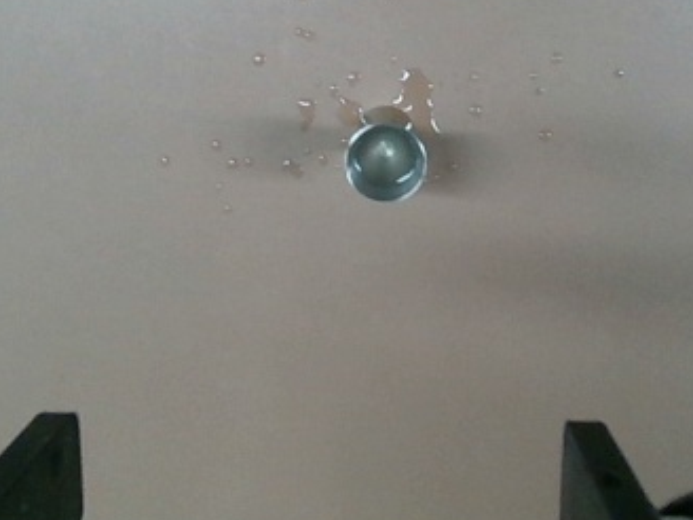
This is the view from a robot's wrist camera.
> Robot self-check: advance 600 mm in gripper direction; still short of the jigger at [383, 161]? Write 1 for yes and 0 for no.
0
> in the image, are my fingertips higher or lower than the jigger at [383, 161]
lower
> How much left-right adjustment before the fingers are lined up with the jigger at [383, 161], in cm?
right: 1.5
